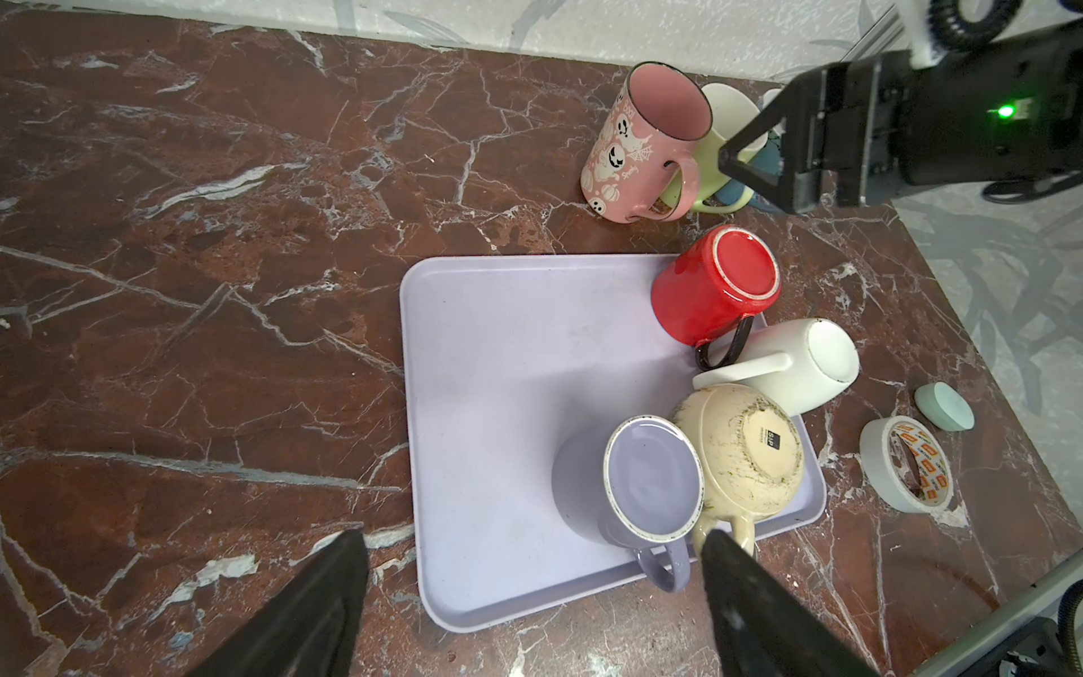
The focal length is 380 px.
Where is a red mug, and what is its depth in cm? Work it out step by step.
Location: (716, 288)
Endpoints: (683, 253), (750, 325)
Apparent span = √((750 − 683)² + (325 − 253)²) = 98 px
Actual span ≈ 8.4 cm
Depth = focal length × actual span / apparent span = 380 × 8.4 / 98 = 32.6 cm
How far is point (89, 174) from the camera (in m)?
0.299
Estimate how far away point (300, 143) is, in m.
0.358
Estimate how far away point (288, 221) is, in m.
0.329
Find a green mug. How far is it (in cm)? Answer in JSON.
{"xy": [735, 109], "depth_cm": 40.9}
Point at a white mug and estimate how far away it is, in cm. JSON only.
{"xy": [798, 363], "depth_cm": 30.2}
